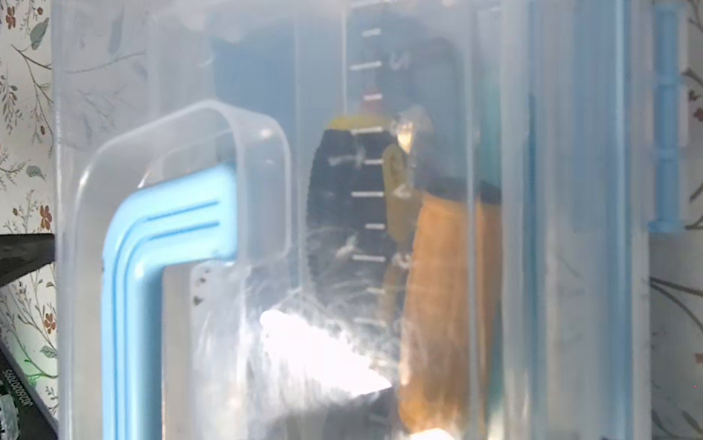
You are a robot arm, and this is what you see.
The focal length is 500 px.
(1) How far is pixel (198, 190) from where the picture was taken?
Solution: about 5 in
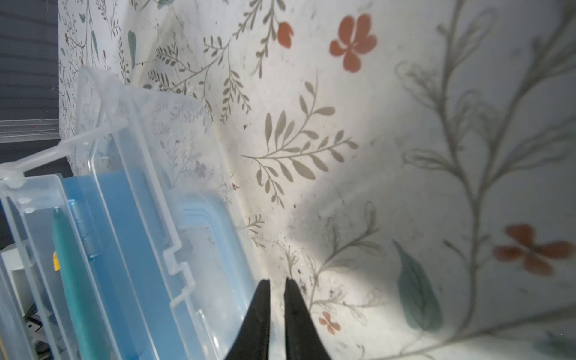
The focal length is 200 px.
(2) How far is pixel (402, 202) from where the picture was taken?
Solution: about 3 in
